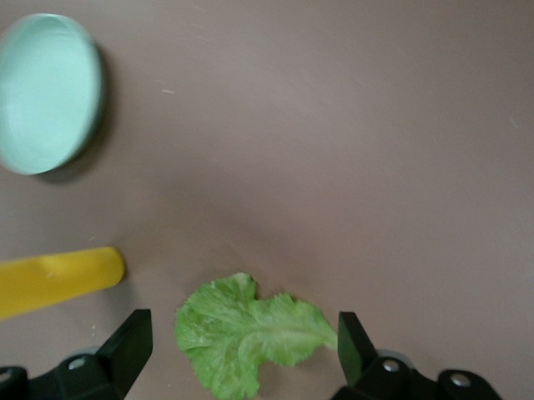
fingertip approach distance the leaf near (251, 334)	13.1 centimetres.
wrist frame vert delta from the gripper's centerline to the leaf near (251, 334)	8.1 centimetres down.
